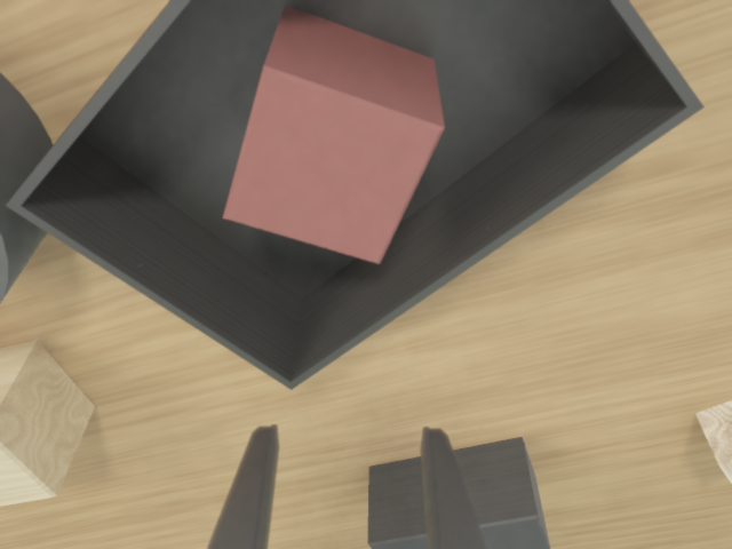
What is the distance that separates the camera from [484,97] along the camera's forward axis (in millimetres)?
227

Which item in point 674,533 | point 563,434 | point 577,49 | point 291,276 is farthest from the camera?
point 674,533

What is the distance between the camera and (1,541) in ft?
1.398

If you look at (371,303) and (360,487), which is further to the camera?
(360,487)

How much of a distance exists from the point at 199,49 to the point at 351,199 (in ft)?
0.249

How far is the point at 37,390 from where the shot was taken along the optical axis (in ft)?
0.985

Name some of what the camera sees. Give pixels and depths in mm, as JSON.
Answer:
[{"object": "cube", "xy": [335, 137], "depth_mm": 181}, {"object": "tray", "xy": [478, 189], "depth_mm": 232}, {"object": "block", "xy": [488, 491], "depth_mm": 330}]

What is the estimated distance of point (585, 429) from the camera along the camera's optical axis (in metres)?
0.343

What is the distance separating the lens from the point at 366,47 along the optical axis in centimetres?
20.4

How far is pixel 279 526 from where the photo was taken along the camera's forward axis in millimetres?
408

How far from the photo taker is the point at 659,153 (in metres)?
0.242

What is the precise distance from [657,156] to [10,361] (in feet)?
0.931

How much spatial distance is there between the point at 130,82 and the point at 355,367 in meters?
0.161

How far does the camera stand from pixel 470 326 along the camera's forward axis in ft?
0.980

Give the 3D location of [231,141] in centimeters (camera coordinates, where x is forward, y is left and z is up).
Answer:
(23.9, 4.8, 4.8)

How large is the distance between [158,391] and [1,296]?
117 millimetres

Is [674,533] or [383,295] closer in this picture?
[383,295]

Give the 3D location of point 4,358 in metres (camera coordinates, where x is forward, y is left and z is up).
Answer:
(0.304, 0.165, -0.038)
